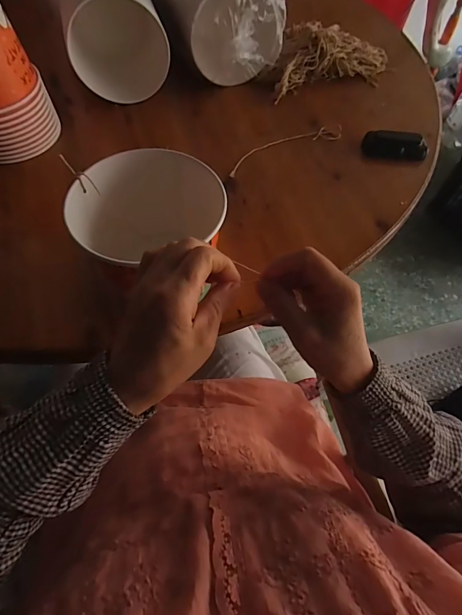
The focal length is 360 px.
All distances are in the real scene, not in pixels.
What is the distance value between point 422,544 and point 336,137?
611mm

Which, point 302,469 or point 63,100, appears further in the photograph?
point 63,100

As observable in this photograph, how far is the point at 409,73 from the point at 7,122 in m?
0.78

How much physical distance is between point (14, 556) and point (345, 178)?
620 millimetres

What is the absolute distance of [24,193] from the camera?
558 mm

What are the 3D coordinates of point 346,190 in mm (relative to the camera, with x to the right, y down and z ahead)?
(189, -190, 575)

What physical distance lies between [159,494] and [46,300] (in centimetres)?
28.9

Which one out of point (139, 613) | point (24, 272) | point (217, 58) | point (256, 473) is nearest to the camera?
point (139, 613)

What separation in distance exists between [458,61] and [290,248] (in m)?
1.98

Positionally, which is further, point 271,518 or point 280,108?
point 280,108

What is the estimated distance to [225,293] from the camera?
267mm

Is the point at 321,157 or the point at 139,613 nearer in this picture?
the point at 139,613

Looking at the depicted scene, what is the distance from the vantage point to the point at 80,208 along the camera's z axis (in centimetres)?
37.9

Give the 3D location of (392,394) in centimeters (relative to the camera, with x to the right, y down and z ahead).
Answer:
(13.3, 7.1, 28.9)

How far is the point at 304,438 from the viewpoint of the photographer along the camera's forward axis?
1.547 feet

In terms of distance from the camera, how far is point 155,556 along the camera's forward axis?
25.7cm

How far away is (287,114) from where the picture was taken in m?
0.68

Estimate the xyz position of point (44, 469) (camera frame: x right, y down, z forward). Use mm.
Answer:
(-120, 105, 232)

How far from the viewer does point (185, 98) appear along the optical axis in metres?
0.69

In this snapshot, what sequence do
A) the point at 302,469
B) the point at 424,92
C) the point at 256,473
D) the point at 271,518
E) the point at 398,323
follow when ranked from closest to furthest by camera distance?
the point at 271,518 → the point at 256,473 → the point at 302,469 → the point at 424,92 → the point at 398,323

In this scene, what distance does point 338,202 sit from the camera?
0.56m

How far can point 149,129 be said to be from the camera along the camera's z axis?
2.158 feet
